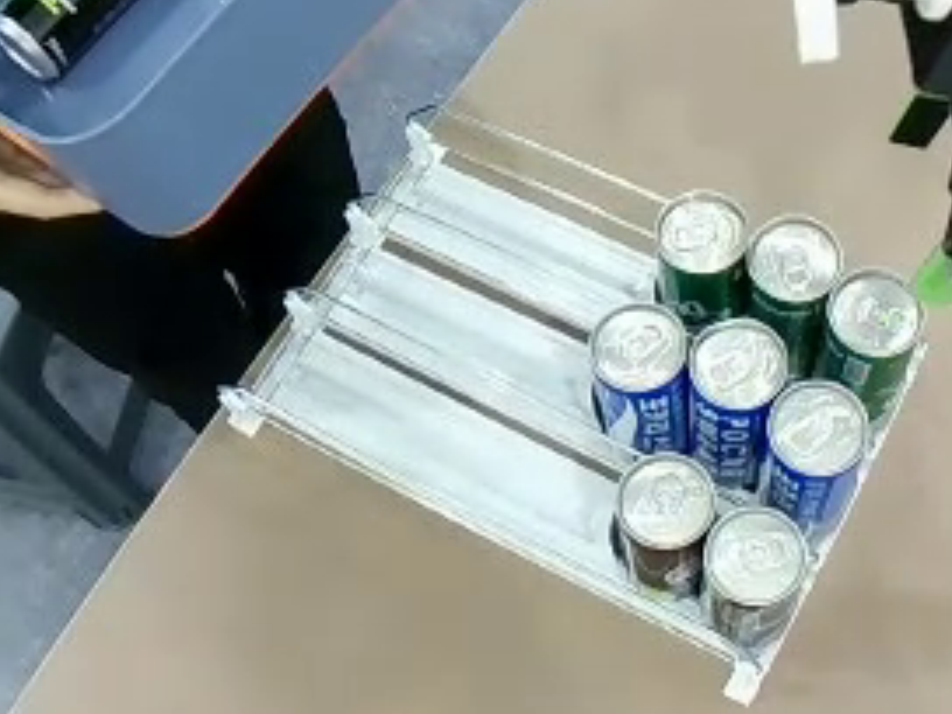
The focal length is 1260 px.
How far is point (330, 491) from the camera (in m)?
0.791
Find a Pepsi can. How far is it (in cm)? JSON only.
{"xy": [638, 351], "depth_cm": 65.1}
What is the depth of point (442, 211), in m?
0.856
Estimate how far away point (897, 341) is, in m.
0.634
